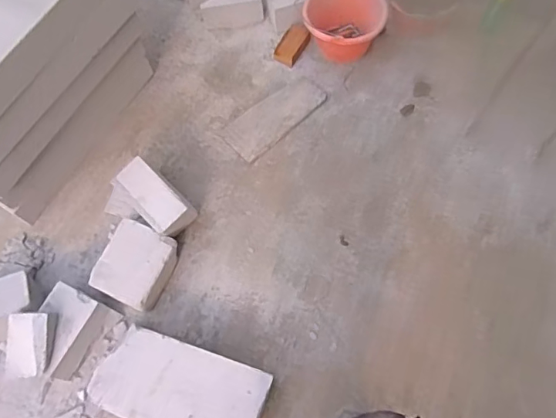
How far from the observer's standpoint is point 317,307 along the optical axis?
1.38 meters

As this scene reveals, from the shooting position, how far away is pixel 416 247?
4.669 feet

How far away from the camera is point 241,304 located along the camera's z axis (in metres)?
1.38

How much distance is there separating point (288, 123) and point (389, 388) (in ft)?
2.68

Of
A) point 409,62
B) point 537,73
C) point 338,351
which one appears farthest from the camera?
point 409,62

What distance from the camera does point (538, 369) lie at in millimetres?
1312

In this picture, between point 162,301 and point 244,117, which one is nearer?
point 162,301

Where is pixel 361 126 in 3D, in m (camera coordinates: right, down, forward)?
(0.260, -0.257, 1.569)

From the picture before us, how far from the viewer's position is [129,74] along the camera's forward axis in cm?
153.9

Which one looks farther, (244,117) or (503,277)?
(244,117)

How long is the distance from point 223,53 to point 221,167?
441 mm

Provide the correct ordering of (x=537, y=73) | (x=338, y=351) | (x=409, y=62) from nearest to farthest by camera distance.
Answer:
(x=338, y=351)
(x=537, y=73)
(x=409, y=62)

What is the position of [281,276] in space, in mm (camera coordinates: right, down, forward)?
(9, 187, 1408)

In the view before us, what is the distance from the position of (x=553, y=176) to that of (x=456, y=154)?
28.7 centimetres

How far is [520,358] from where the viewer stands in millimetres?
1308

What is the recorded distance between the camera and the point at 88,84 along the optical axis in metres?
1.38

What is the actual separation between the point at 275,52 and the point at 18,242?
3.272ft

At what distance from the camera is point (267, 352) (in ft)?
4.40

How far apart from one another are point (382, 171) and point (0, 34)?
105.5cm

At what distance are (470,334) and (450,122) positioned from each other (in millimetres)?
627

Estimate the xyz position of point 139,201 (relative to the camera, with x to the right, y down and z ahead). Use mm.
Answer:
(-360, -21, 1324)

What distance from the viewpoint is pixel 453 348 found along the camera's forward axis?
4.380ft

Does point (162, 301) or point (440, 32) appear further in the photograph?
point (440, 32)
